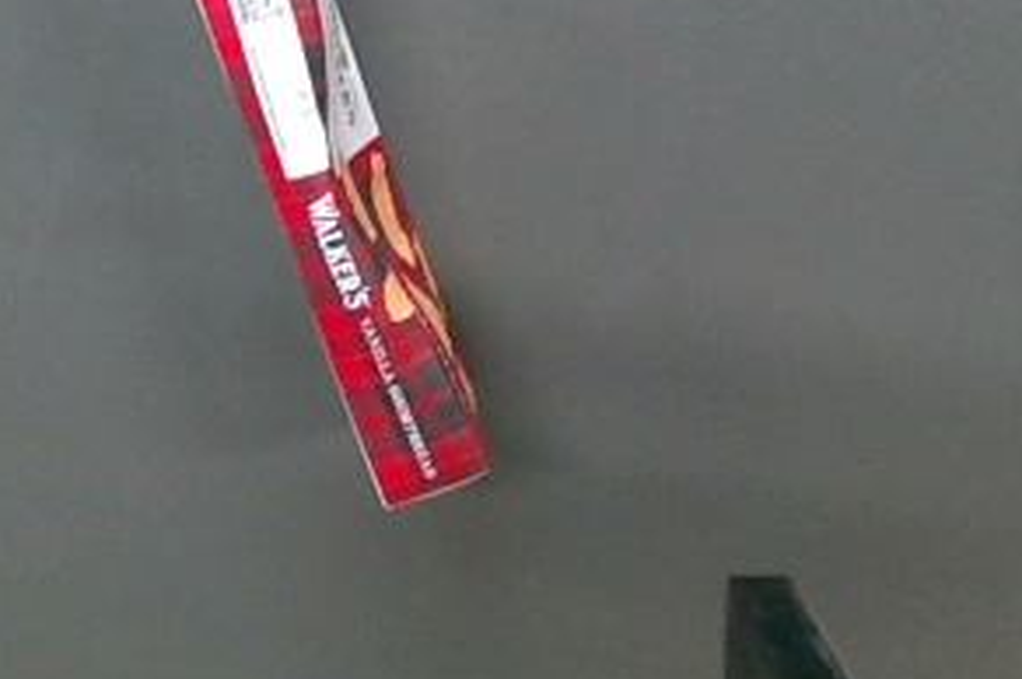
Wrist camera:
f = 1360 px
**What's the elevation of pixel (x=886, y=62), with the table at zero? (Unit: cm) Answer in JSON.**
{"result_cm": 0}

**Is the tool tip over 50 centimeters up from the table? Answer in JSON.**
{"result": false}

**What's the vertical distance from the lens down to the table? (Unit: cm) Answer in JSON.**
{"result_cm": 57}

